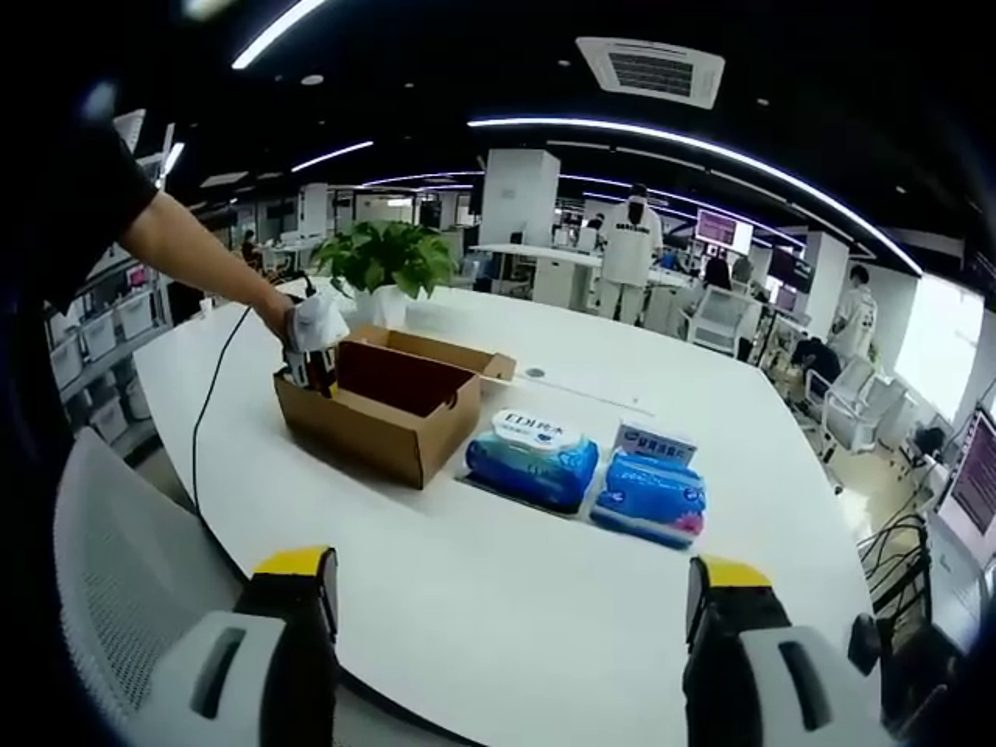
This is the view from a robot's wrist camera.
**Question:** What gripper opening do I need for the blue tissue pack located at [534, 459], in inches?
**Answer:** about 4.0 in

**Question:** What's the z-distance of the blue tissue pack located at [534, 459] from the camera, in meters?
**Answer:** about 0.362 m

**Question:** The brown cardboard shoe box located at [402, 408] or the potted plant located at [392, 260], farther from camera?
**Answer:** the potted plant

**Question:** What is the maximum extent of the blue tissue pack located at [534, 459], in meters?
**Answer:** about 0.142 m

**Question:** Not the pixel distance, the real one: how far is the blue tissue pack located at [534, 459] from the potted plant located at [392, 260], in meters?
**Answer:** about 0.626 m

